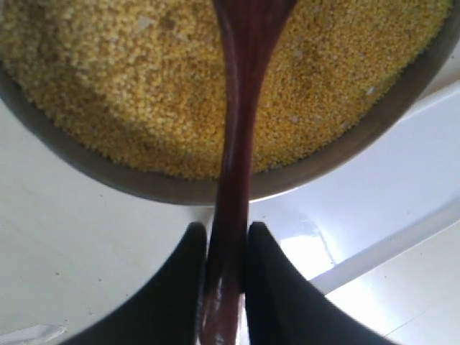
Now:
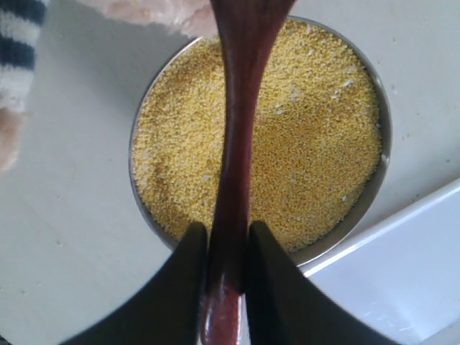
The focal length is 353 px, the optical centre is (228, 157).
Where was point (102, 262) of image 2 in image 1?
out of view
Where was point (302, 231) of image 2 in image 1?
[296, 138]
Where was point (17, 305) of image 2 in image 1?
out of view
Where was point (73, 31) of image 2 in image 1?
out of view
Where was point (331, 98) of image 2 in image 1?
out of view
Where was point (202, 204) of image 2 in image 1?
[136, 79]
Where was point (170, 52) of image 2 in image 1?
out of view
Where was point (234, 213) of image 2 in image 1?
moved
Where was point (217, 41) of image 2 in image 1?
out of view
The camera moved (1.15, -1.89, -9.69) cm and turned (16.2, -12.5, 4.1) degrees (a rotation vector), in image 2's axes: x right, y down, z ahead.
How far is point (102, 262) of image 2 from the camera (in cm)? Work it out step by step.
Same point in image 1: out of view, so can't triangulate
Depth by eye ~ 27.4 cm
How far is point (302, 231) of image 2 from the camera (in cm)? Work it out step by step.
Same point in image 1: (296, 138)
Lens distortion: small
Corrected for the turn = (296, 138) rotated by (-16.2, 12.5, -4.1) degrees = (386, 234)
Parallax in x = 386 - 302 = 84 px
Pixels from centre = 386 - 228 = 158 px
Depth = (focal length * move right - pixels from centre * move ahead) / parallax = (353 * 1.15 - 158 * (-9.69)) / 84 = (405.95 - (-1531.02)) / 84 = 1936.97 / 84 = 23.1 cm
